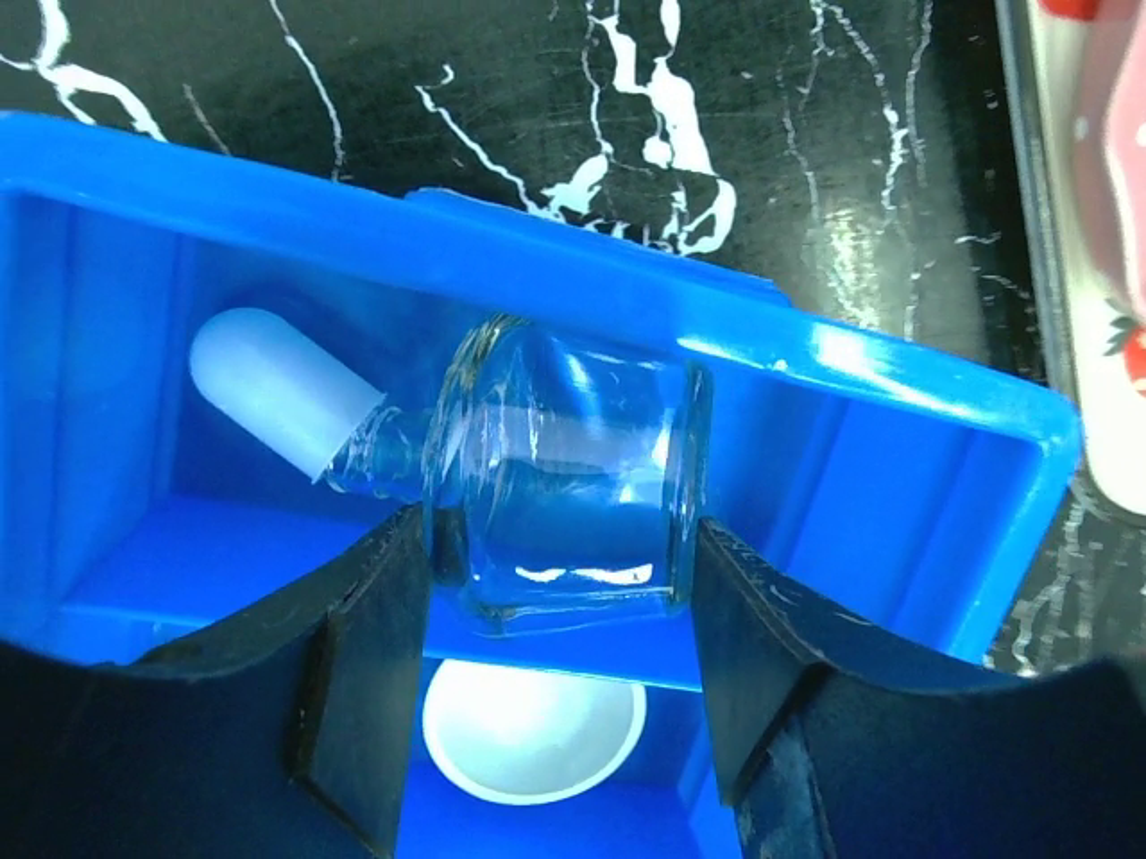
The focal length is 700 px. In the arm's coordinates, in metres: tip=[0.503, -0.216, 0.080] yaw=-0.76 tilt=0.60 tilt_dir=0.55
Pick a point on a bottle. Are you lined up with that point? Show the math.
Bottle: pixel (550, 466)
Spot straight below the gripper: (566, 526)
Offset right in the picture ≈ -0.007 m
Offset up in the picture ≈ 0.020 m
Picture right, in the arm's axes = (cos(yaw), sin(yaw)) = (cos(-0.76), sin(-0.76)) = (0.725, -0.689)
Picture up, in the arm's axes = (-sin(yaw), cos(yaw)) = (0.689, 0.725)
Move = offset right × picture right + offset up × picture up = -0.007 × (0.725, -0.689) + 0.020 × (0.689, 0.725) = (0.009, 0.019) m
New position = tip + move = (0.503, -0.216) + (0.009, 0.019) = (0.512, -0.197) m
Length of the move = √(0.009² + 0.019²) = 0.021 m
Lined up (within 0.02 m)? 0.021 ≥ 0.02, so no
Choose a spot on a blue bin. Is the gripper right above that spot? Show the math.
Blue bin: pixel (889, 469)
Spot straight below the gripper: (566, 526)
Offset right in the picture ≈ 0.084 m
Offset up in the picture ≈ 0.004 m
Picture right, in the arm's axes = (cos(yaw), sin(yaw)) = (cos(-0.76), sin(-0.76)) = (0.725, -0.689)
Picture up, in the arm's axes = (-sin(yaw), cos(yaw)) = (0.689, 0.725)
Move = offset right × picture right + offset up × picture up = 0.084 × (0.725, -0.689) + 0.004 × (0.689, 0.725) = (0.064, -0.055) m
New position = tip + move = (0.503, -0.216) + (0.064, -0.055) = (0.567, -0.271) m
Length of the move = √(0.064² + (-0.055)²) = 0.084 m
Lined up (within 0.02 m)? 0.084 ≥ 0.02, so no
